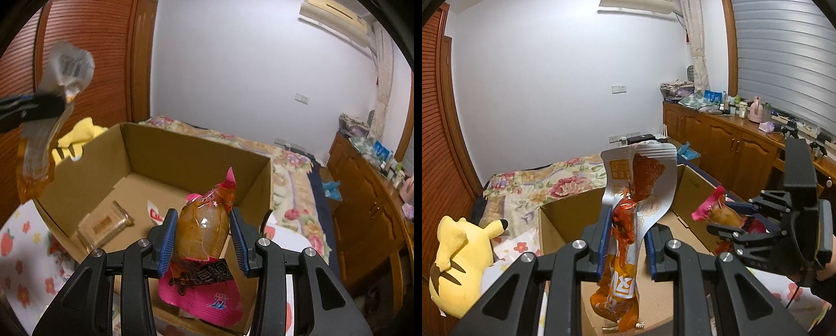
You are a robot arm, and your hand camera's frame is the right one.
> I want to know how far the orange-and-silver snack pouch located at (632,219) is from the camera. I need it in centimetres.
10cm
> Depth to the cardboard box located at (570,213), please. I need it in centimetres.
30cm
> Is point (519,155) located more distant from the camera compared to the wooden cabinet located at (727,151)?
yes
